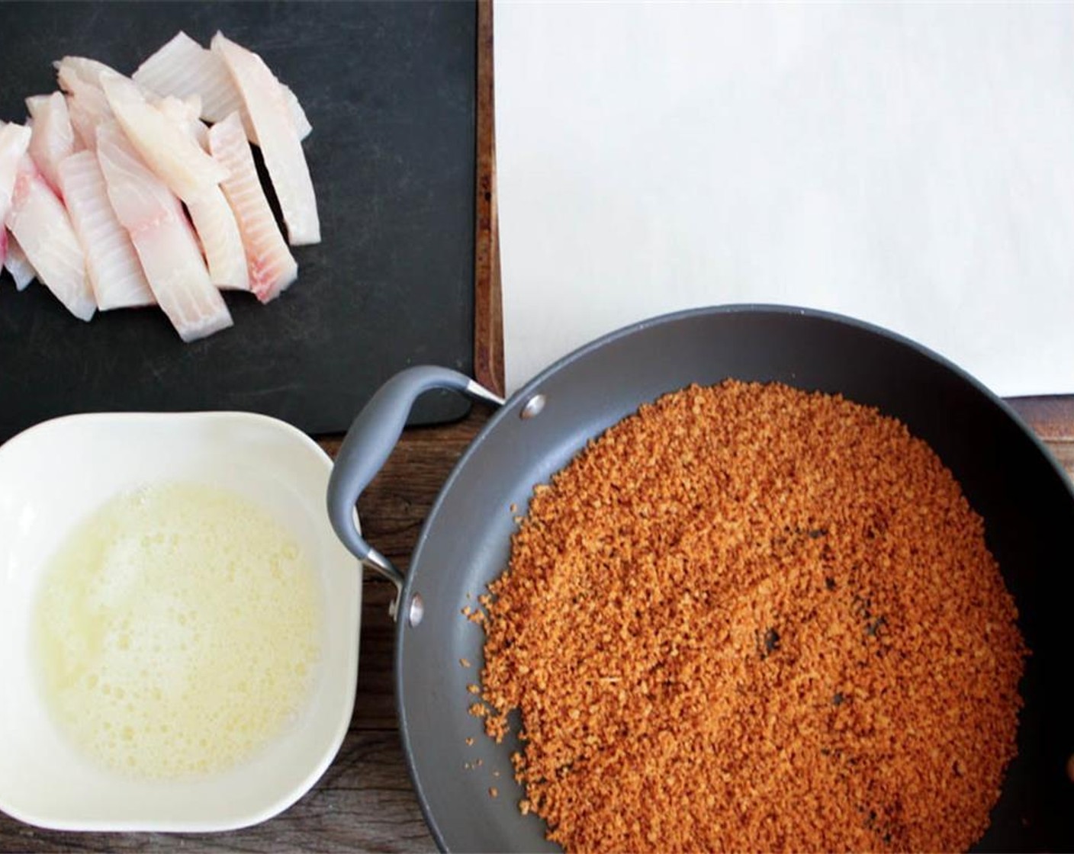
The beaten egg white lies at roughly 0.708m from the camera.
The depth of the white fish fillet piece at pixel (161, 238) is 0.757m.
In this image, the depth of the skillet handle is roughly 0.637m.
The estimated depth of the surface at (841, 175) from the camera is 0.804m.
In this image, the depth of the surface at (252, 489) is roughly 0.722m.
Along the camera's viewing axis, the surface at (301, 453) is 0.706m out.
